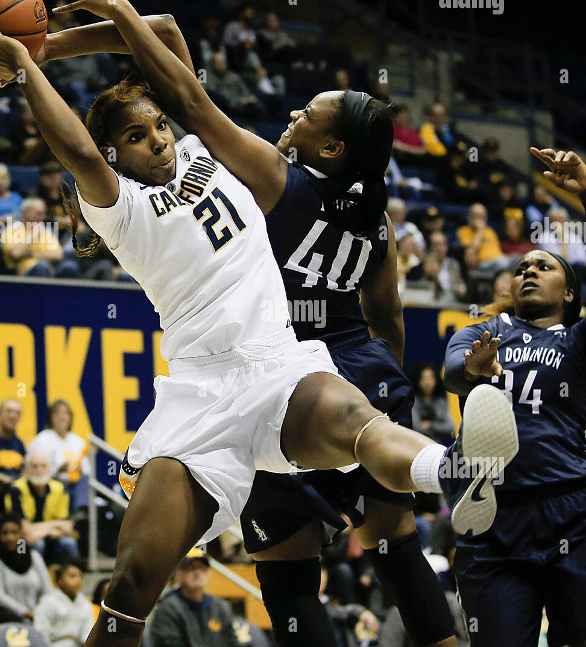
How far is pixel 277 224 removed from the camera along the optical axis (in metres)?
3.97

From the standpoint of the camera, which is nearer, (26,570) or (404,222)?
(26,570)

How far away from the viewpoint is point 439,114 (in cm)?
1334

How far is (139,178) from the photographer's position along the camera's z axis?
369cm

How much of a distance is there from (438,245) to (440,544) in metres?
3.24

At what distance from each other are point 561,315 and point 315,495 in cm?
124

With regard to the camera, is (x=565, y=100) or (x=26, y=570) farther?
(x=565, y=100)

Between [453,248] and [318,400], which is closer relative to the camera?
[318,400]

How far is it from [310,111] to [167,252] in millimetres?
795

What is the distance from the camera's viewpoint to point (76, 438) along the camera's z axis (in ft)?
26.5

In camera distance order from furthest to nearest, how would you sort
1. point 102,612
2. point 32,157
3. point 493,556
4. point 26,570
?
point 32,157 → point 26,570 → point 493,556 → point 102,612

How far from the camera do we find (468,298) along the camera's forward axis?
10.5m

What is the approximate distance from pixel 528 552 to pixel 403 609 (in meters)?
0.50

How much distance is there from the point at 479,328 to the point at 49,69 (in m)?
6.70

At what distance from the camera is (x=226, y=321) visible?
3.51m

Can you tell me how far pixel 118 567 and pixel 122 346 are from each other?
5245 mm

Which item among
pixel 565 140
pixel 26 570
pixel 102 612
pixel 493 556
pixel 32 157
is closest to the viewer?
pixel 102 612

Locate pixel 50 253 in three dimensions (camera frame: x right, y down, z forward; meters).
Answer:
(-1.84, -0.53, 8.59)

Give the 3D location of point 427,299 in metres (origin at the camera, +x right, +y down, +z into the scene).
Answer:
(1.21, -0.21, 10.25)

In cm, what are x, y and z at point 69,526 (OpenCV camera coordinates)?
(-152, 138, 767)

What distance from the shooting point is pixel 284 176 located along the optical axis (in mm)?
3879

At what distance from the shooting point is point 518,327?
14.2 ft

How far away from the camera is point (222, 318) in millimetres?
3516
